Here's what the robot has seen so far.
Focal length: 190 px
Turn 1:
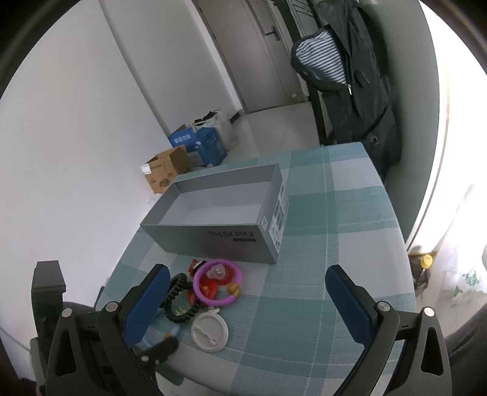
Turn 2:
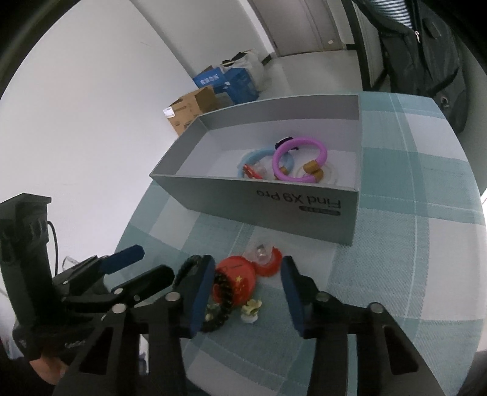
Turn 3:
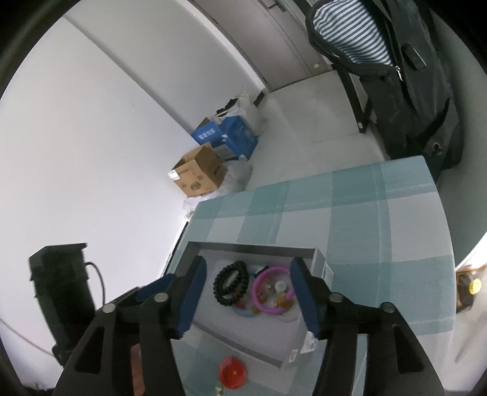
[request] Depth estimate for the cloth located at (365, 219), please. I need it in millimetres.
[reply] It's roughly 181 mm from the lens.
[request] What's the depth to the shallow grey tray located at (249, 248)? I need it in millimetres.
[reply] Close to 190 mm.
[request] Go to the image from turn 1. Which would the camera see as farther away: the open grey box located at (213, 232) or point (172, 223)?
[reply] Point (172, 223) is further.
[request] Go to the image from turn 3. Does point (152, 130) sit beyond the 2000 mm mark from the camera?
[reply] No
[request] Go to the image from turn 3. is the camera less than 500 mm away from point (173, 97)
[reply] No
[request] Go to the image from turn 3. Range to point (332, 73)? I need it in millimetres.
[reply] I'd say 1494 mm.
